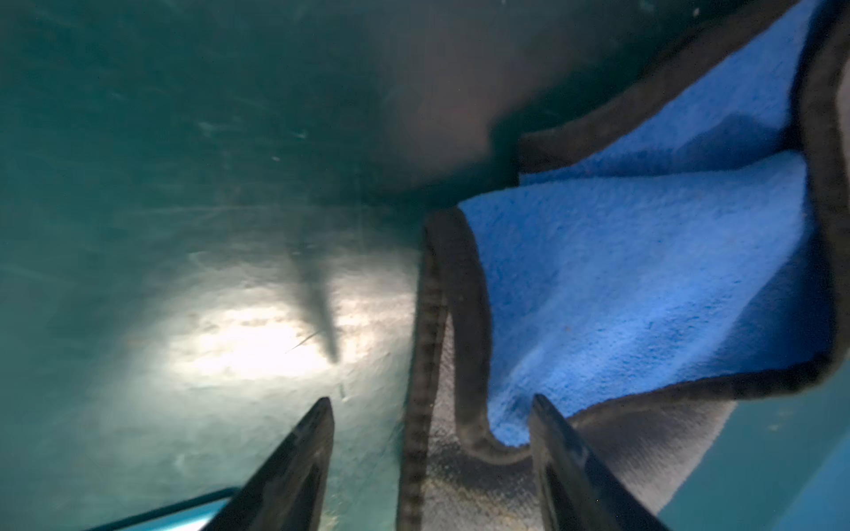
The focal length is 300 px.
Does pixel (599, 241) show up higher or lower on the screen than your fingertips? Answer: Pixel (599, 241) is higher in the 2D image.
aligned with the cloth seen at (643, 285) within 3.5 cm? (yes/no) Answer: no
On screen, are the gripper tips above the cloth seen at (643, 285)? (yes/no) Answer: No.
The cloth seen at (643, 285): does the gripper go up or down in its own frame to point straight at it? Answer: The gripper should go up.
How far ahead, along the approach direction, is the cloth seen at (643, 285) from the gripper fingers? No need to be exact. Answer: Around 0.02 m forward.
